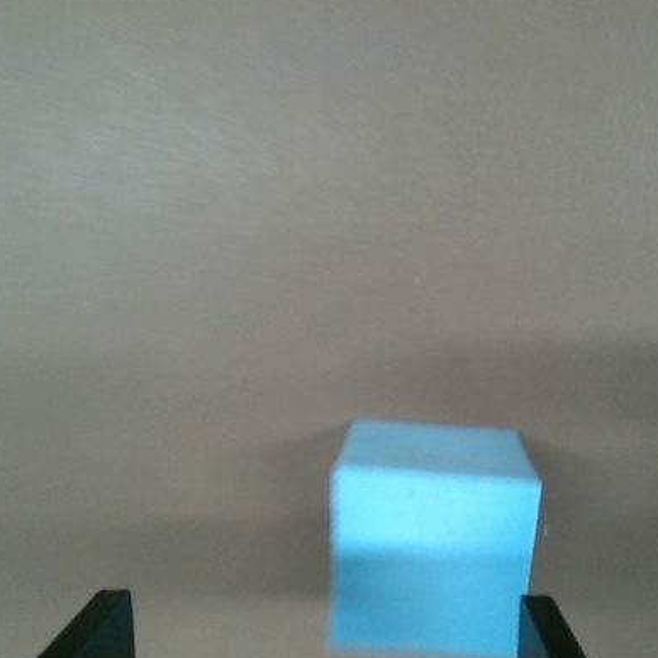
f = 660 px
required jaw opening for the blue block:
2.4 inches.
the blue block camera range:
7.6 inches.
